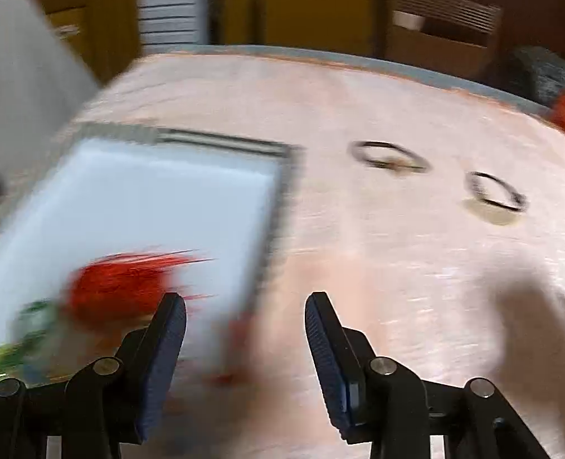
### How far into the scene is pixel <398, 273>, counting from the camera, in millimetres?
247 millimetres

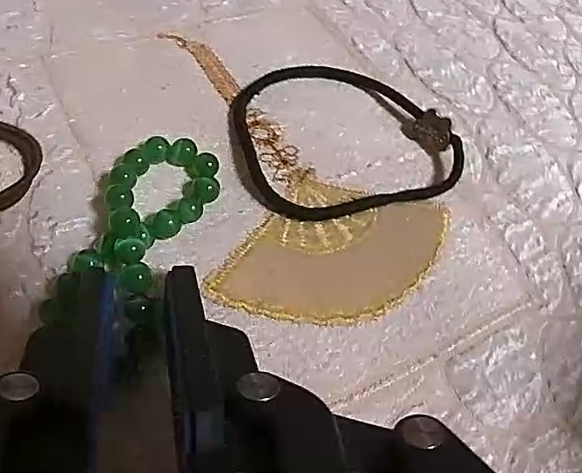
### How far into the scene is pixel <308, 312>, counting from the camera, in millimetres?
133 millimetres

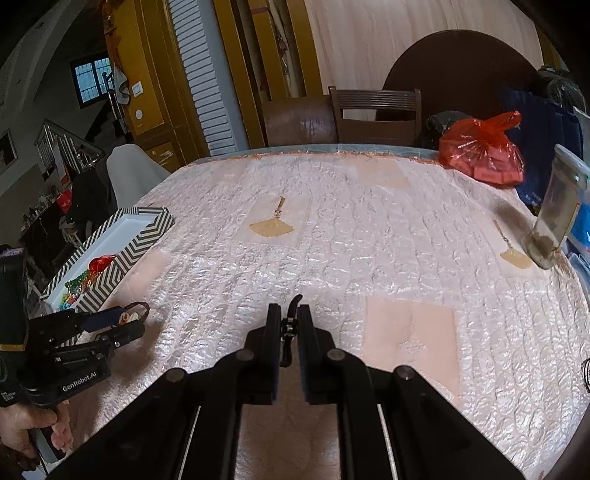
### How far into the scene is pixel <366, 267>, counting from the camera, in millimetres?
244 millimetres

